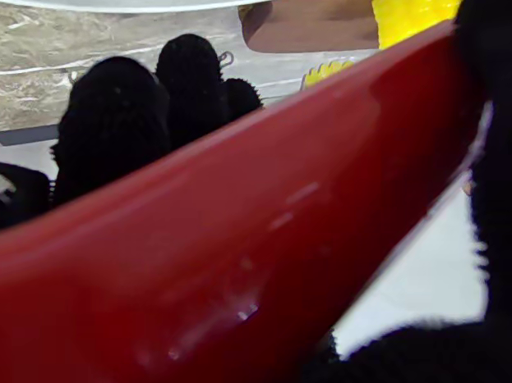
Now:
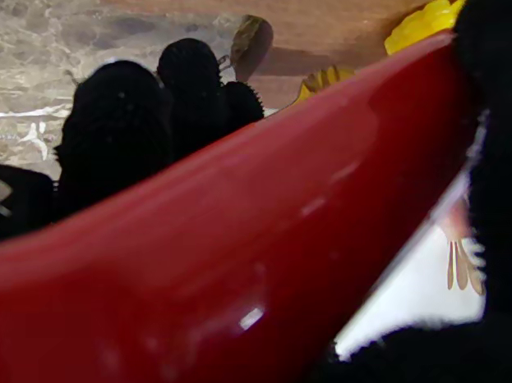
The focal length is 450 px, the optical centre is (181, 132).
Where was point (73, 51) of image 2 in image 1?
[102, 21]
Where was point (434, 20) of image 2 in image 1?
out of view
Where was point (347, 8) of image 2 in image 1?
out of view
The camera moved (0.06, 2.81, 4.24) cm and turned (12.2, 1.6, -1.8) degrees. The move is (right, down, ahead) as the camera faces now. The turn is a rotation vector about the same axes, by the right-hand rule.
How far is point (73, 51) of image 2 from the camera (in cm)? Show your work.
In image 1: (102, 21)
Lens distortion: small
With the camera's turn undone = (102, 21) rotated by (-12.2, -1.6, 1.8) degrees = (93, 116)
Disparity in y = 116 − 51 = 65 px
Pixels from centre = 116 − 132 = -16 px
Depth = (focal length × move down − pixels from centre × move ahead) / disparity = (450 × 2.81 − (-16) × 4.24) / 65 = (1264.5 − (-67.84)) / 65 = 1332.34 / 65 = 20.5 cm
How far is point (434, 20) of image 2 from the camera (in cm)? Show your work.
In image 1: out of view, so can't triangulate
Estimated depth ≈ 19.7 cm
